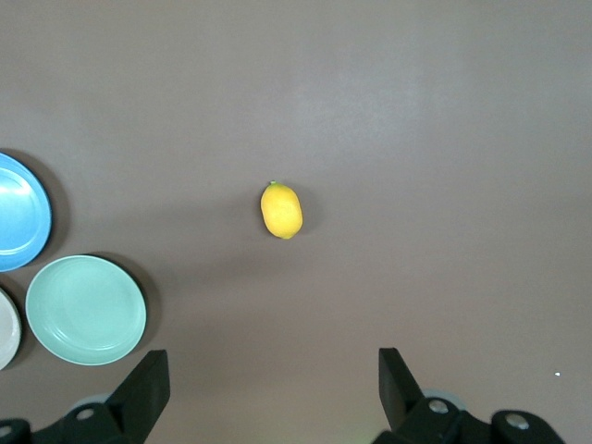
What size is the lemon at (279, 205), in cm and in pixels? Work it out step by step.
True span ≈ 9.1 cm
Edges: (274, 181), (288, 238)
Span in the image = √((288 - 274)² + (238 - 181)²) = 59 px
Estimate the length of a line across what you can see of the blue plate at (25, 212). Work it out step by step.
True span ≈ 15.6 cm
Edges: (25, 167), (25, 264)
Span in the image = 264 - 167 = 97 px
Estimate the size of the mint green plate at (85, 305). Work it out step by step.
True span ≈ 19.8 cm
Edges: (26, 310), (145, 310)
Span in the image = 145 - 26 = 119 px
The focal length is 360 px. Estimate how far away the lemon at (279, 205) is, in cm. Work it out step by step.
Distance = focal length × true span / span in the image = 360 × 9.1 / 59 = 55.5 cm
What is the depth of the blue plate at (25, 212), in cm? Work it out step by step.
Distance = focal length × true span / span in the image = 360 × 15.6 / 97 = 57.9 cm
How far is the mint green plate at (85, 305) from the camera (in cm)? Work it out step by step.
Distance = focal length × true span / span in the image = 360 × 19.8 / 119 = 59.9 cm
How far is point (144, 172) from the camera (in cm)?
58.0
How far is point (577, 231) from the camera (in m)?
0.612
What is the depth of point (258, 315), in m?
0.633
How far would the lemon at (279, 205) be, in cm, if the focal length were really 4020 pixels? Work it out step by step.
Distance = focal length × true span / span in the image = 4020 × 9.1 / 59 = 620.0 cm
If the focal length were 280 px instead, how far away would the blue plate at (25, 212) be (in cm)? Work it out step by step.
Distance = focal length × true span / span in the image = 280 × 15.6 / 97 = 45.0 cm
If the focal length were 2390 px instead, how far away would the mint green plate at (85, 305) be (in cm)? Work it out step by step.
Distance = focal length × true span / span in the image = 2390 × 19.8 / 119 = 397.7 cm
